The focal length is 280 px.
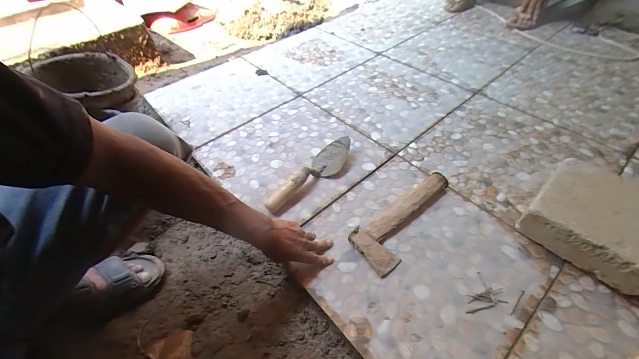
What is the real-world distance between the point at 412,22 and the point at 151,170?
139.8 cm

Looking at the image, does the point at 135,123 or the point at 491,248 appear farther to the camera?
the point at 491,248

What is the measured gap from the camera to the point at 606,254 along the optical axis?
0.473 m

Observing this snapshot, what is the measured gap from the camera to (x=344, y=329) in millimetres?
477

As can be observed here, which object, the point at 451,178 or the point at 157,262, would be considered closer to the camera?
the point at 157,262

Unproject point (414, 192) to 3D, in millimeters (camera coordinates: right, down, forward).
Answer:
(209, 29, 622)

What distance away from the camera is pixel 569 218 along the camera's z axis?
1.672 ft

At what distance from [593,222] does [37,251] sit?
0.842 m

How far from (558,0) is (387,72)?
1.048 m

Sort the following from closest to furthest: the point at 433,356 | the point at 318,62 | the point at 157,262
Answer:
the point at 433,356, the point at 157,262, the point at 318,62

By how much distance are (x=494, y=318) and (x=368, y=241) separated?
0.794ft

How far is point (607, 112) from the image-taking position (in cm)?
81.1

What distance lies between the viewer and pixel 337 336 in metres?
0.490

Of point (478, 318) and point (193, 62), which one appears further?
point (193, 62)

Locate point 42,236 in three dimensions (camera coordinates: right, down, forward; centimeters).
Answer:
(-32.7, 6.7, 33.2)

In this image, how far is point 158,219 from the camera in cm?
66.7

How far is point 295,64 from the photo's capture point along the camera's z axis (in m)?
1.088

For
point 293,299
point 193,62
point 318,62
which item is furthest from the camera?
point 193,62

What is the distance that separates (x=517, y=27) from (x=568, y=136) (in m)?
0.754

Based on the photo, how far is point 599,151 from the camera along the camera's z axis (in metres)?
0.718

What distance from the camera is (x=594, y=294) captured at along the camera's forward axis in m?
0.495

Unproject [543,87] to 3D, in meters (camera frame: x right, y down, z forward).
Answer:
(0.727, -0.300, 0.912)

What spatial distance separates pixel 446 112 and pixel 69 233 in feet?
2.940
